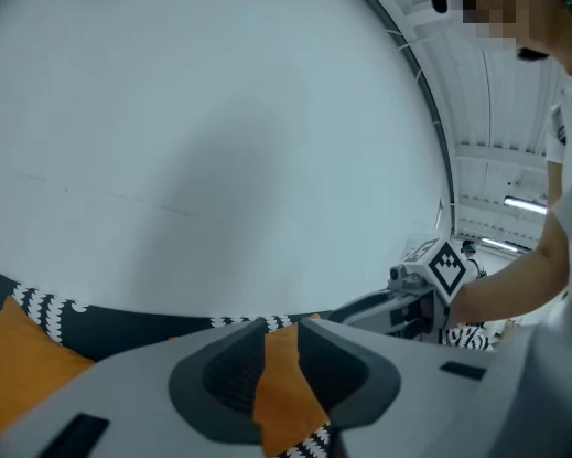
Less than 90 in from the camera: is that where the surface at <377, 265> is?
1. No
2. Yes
2
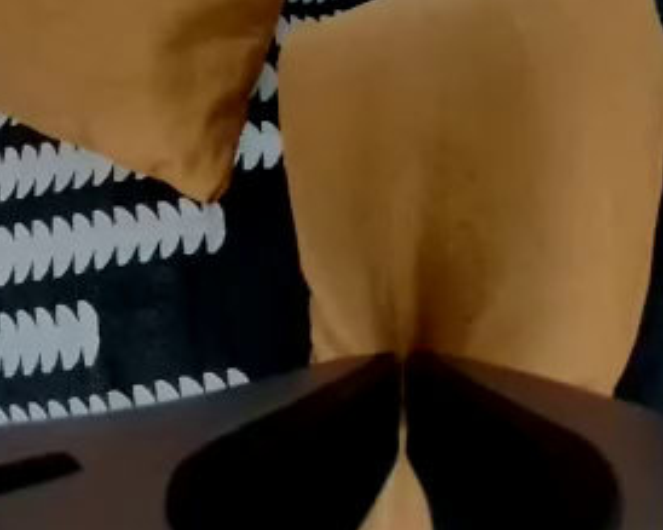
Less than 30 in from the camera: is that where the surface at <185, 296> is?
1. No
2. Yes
2
